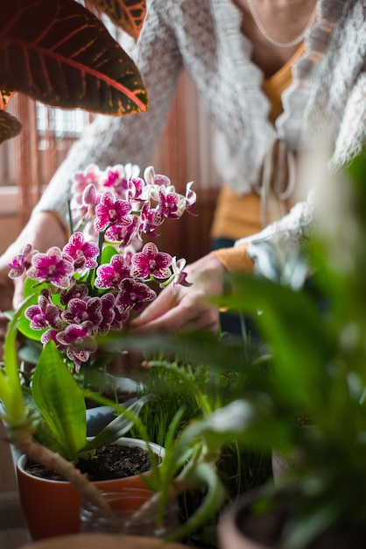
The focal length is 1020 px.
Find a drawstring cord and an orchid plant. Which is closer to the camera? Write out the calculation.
Drawstring cord: at (276, 181), depth ≈ 168.0 cm
Orchid plant: at (101, 260), depth ≈ 112.0 cm
Depths: 112.0 < 168.0
Closer: orchid plant
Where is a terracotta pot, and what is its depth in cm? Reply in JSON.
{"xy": [64, 497], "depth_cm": 95.7}
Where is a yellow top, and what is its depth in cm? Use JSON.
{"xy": [248, 206], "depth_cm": 177.3}
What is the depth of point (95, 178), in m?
1.227
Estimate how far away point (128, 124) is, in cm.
144.8
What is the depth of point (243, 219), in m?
1.767
